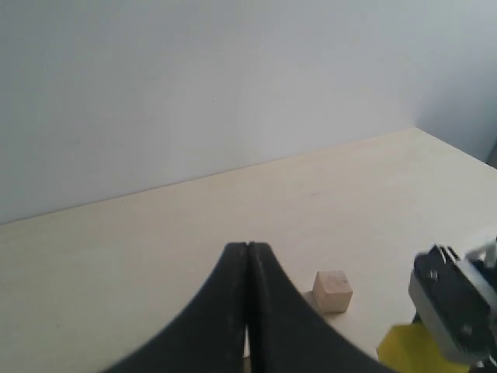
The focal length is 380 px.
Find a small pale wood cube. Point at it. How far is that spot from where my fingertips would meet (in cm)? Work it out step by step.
Where the fingertips would meet: pixel (252, 271), depth ≈ 12.0 cm
Small pale wood cube: pixel (331, 289), depth ≈ 50.2 cm
Forward = object depth - fingertip depth = 50.2 - 12.0 = 38.2 cm
Right of the fingertips ≈ 10.9 cm
Down from the fingertips ≈ 12.5 cm
Total distance = sqrt(forward^2 + right^2 + down^2) = sqrt(38.2^2 + 10.9^2 + 12.5^2) = 41.6 cm
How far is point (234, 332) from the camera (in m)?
0.071
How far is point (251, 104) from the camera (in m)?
0.727
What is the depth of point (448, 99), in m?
1.060
